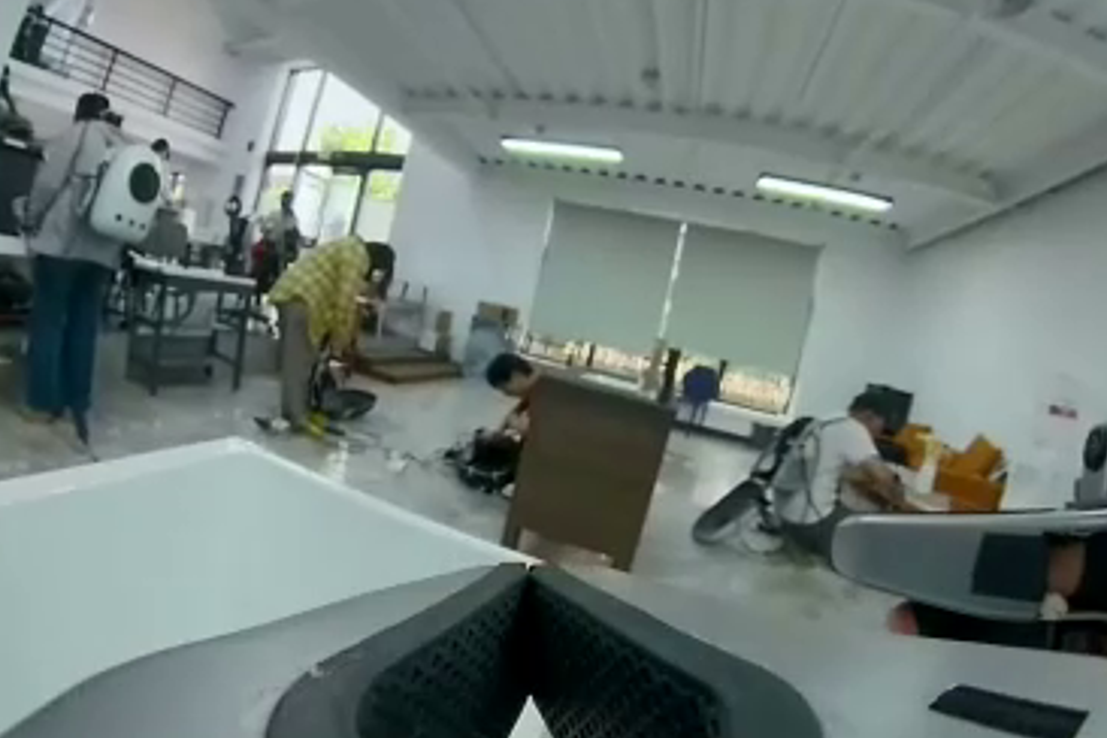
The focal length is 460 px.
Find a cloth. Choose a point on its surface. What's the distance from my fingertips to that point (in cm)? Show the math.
Where the fingertips would meet: pixel (556, 555), depth ≈ 11.0 cm
Cloth: pixel (334, 273), depth ≈ 228.9 cm
Forward = object depth − fingertip depth = 228.9 − 11.0 = 217.9 cm
Right of the fingertips ≈ -100.5 cm
Down from the fingertips ≈ -42.4 cm
Straight-line distance = √(forward² + right² + down²) = √(217.9² + (-100.5)² + (-42.4)²) = 243.7 cm
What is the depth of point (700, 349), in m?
5.183
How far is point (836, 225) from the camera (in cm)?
464.9
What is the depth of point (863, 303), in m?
4.561
